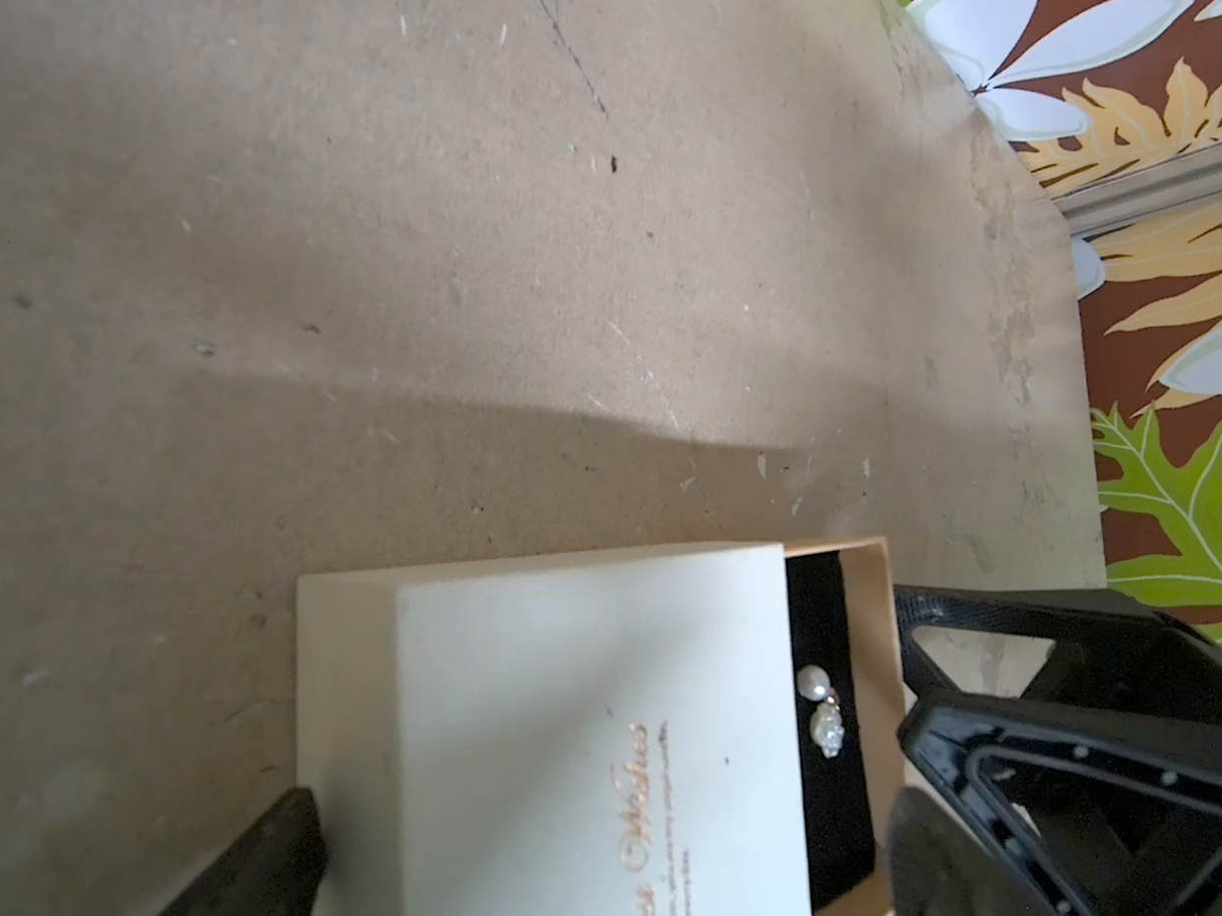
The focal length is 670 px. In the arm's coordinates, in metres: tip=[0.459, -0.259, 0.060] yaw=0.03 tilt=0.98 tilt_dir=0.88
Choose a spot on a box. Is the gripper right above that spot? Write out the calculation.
Box: at (553, 755)
Where the gripper would land: (604, 827)
Error right in the picture ≈ -0.010 m
Error up in the picture ≈ 0.010 m
Picture right, in the arm's axes = (cos(yaw), sin(yaw)) = (cos(0.03), sin(0.03)) = (1.000, 0.030)
Picture up, in the arm's axes = (-sin(yaw), cos(yaw)) = (-0.030, 1.000)
Move = error right × picture right + error up × picture up = -0.010 × (1.000, 0.030) + 0.010 × (-0.030, 1.000) = (-0.010, 0.010) m
New position = tip + move = (0.459, -0.259) + (-0.010, 0.010) = (0.449, -0.249) m
Distance to move = √((-0.010)² + 0.010²) = 0.014 m
Lined up (within 0.02 m)? 0.014 < 0.02, so yes
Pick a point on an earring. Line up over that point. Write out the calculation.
Earring: at (823, 734)
Where the gripper would land: (604, 827)
Error right in the picture ≈ 0.094 m
Error up in the picture ≈ -0.002 m
Picture right, in the arm's axes = (cos(yaw), sin(yaw)) = (cos(0.03), sin(0.03)) = (1.000, 0.030)
Picture up, in the arm's axes = (-sin(yaw), cos(yaw)) = (-0.030, 1.000)
Move = error right × picture right + error up × picture up = 0.094 × (1.000, 0.030) + (-0.002) × (-0.030, 1.000) = (0.094, 0.001) m
New position = tip + move = (0.459, -0.259) + (0.094, 0.001) = (0.553, -0.258) m
Distance to move = √(0.094² + 0.001²) = 0.094 m
Lined up to begin with (within 0.02 m)? 0.094 ≥ 0.02, so no
